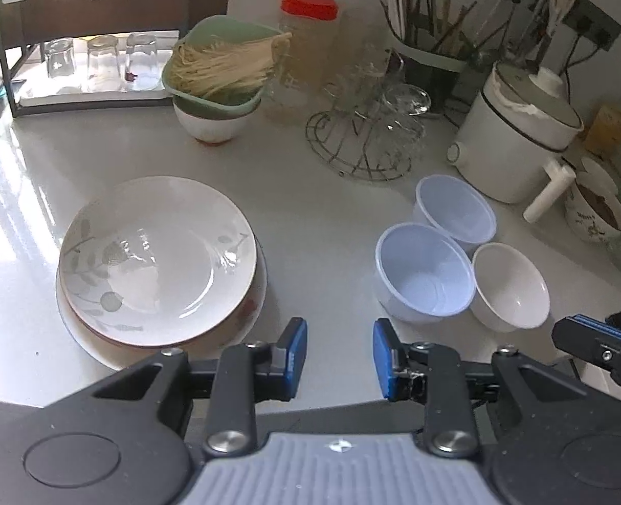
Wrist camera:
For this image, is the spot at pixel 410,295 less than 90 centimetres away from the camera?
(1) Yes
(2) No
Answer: 1
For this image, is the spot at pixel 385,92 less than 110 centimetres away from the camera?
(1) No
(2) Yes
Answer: 2
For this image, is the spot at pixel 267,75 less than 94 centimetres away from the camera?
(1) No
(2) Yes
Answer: 2
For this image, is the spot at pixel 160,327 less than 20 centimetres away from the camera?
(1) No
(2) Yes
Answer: 1
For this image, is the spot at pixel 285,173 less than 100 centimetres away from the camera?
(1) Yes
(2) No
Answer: 1
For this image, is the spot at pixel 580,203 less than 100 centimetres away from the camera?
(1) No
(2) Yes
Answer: 2
